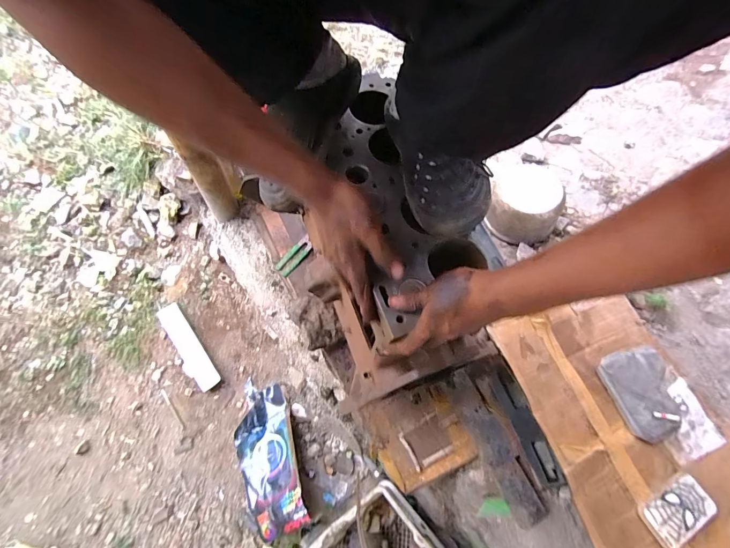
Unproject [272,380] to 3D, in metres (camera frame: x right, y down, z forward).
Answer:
(-0.347, 0.399, 1.299)

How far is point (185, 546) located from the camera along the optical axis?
3.635ft

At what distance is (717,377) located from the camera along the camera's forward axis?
2.868ft

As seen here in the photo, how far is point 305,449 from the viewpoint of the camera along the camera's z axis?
1.220 metres

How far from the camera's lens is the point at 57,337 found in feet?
4.397

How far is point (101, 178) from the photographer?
61.39 inches

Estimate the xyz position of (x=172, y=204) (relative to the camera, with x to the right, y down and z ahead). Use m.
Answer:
(-0.797, -0.290, 1.446)

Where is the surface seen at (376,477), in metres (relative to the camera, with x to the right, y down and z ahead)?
(0.038, 0.677, 1.161)

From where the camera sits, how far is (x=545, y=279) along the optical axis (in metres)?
0.288

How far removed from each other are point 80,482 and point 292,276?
1.028 metres

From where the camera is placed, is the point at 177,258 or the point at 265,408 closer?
the point at 265,408

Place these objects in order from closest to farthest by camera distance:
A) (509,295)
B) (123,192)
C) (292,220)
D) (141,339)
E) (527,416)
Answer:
(509,295) < (527,416) < (292,220) < (141,339) < (123,192)

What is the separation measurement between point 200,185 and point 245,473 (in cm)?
92.7

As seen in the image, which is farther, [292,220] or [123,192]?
[123,192]

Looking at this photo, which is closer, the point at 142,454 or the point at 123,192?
the point at 142,454

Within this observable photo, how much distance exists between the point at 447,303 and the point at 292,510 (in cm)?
101.9

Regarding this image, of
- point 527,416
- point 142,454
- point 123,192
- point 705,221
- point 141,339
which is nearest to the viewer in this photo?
point 705,221

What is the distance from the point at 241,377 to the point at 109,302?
0.625 meters

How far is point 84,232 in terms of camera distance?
1.477 metres

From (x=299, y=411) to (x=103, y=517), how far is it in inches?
27.10

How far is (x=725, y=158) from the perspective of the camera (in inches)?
8.06

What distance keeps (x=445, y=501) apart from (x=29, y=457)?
1.374 meters

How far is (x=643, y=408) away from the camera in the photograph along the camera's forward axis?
79.5 cm
